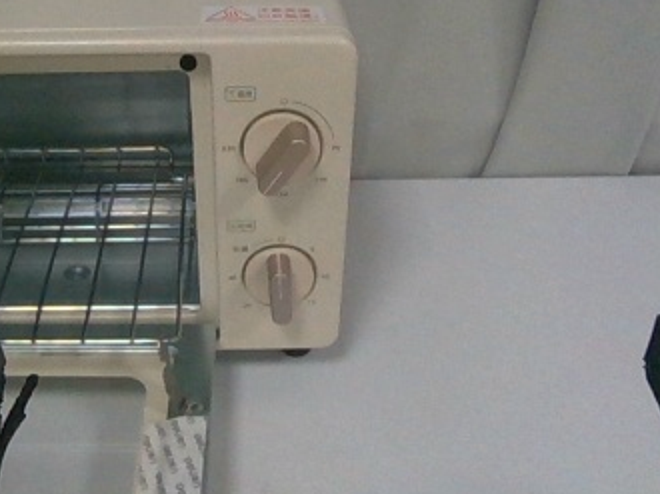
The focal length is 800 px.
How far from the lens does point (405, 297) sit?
0.529 metres

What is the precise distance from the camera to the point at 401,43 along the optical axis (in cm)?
55.6

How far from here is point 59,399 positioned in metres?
0.431

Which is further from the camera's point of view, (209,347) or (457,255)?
(457,255)

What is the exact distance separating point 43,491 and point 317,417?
0.477 feet

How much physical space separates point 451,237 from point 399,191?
2.59 inches

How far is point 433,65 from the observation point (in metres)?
0.572

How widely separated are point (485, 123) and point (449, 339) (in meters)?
0.191

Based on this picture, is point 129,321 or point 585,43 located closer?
point 129,321

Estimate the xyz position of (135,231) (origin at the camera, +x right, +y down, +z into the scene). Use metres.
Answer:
(-0.120, -0.010, 0.480)

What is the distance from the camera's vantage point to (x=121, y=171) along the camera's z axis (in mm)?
520

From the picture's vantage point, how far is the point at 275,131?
35.0cm

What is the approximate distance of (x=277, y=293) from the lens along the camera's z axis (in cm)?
39.4

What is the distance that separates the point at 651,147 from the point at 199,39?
1.437ft

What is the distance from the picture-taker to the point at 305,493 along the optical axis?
1.321 ft

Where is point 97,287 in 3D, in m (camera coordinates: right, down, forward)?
(-0.130, 0.023, 0.438)

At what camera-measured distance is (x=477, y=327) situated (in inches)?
20.07

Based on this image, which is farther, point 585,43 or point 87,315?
point 585,43

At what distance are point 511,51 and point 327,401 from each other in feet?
0.935

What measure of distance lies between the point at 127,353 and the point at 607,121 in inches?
15.55

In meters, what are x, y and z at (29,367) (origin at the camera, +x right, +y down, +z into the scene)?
(-0.161, 0.065, 0.417)
